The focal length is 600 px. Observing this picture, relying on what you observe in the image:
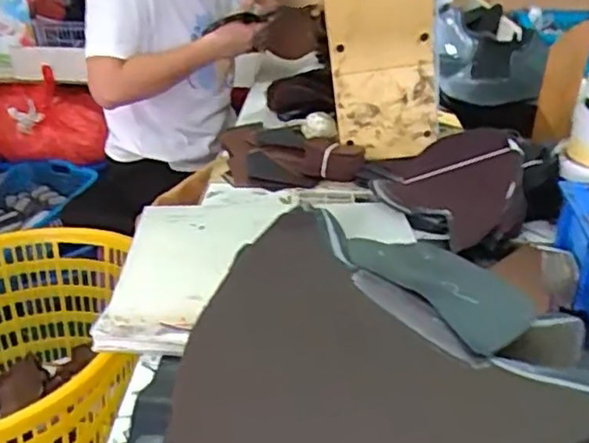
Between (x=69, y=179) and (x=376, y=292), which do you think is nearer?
(x=376, y=292)

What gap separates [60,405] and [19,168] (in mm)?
1479

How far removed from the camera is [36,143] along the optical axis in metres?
2.334

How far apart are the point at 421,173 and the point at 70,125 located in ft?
5.574

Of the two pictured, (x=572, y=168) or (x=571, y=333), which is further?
(x=572, y=168)

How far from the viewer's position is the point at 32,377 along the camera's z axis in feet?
3.545

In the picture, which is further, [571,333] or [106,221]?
[106,221]

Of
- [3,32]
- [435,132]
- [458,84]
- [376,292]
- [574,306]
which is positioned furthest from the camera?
[3,32]

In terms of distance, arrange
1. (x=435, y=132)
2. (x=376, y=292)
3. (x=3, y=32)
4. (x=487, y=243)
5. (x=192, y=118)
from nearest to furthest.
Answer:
(x=376, y=292), (x=487, y=243), (x=435, y=132), (x=192, y=118), (x=3, y=32)

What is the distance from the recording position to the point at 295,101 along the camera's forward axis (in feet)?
3.218

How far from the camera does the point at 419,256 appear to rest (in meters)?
0.355

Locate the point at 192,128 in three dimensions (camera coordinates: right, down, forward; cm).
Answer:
(-19.9, -18.2, 117.5)

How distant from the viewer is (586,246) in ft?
1.768

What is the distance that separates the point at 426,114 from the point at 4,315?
928 mm

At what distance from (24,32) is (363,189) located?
6.507 ft

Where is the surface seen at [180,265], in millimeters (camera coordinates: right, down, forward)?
(-131, 51, 689)

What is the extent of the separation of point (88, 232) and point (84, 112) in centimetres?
98.4

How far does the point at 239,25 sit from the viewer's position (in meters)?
1.053

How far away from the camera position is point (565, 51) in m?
0.784

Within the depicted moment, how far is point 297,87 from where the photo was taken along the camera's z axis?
960 mm

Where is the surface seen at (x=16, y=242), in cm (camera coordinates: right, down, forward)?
(-54.3, 4.2, 117.6)

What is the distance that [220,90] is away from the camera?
112.4 cm

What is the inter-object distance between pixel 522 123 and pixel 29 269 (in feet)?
3.124
